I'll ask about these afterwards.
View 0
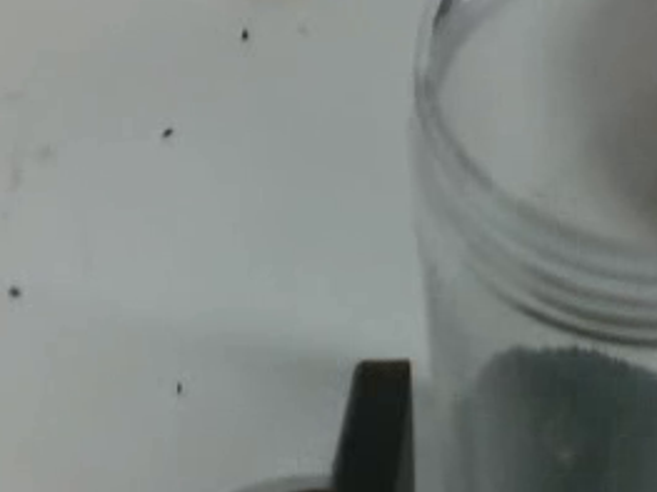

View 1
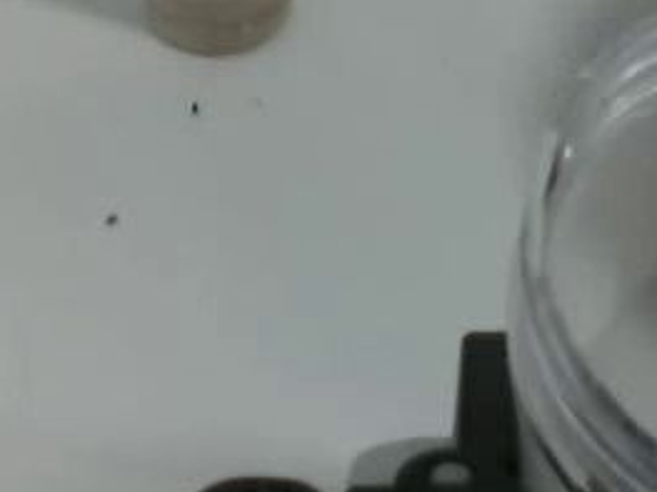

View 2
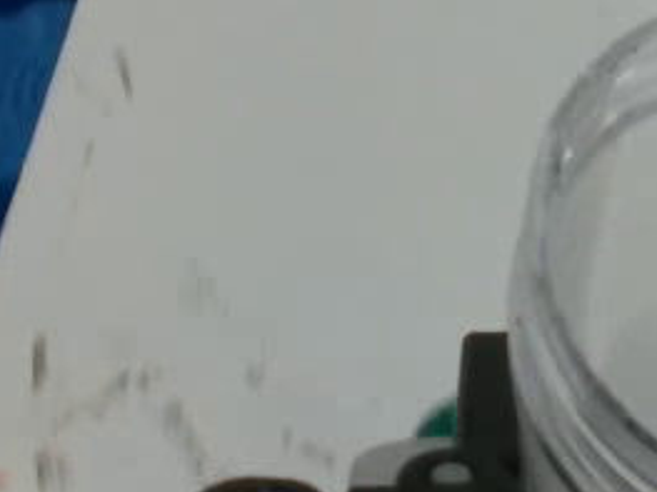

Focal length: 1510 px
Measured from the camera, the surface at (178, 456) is 22.2 inches away.
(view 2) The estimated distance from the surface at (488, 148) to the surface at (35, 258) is 7.5 inches.
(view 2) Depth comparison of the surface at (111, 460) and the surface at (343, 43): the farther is the surface at (343, 43).
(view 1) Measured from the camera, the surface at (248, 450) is 13.3 inches away.
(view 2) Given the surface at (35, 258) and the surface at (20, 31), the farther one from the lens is the surface at (20, 31).
